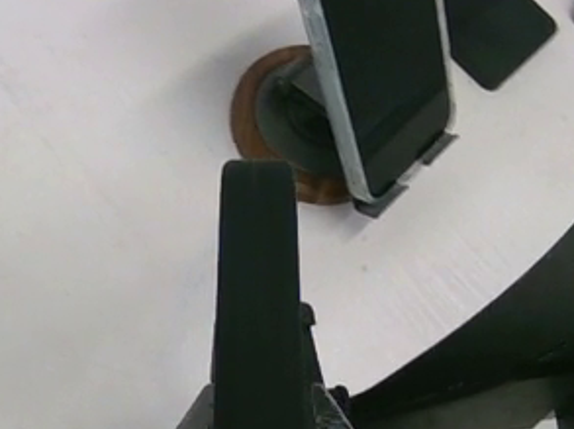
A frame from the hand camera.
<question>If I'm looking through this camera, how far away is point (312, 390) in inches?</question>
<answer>About 5.2in from the camera.</answer>
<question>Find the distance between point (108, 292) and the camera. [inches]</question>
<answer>14.0in.</answer>
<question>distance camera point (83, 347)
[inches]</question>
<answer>13.5in, roughly.</answer>
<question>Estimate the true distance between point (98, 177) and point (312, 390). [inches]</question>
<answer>About 10.7in.</answer>
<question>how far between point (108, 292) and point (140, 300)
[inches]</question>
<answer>Around 0.6in.</answer>
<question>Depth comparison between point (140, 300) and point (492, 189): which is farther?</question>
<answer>The more distant is point (492, 189).</answer>
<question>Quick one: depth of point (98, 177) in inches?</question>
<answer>15.0in, roughly.</answer>
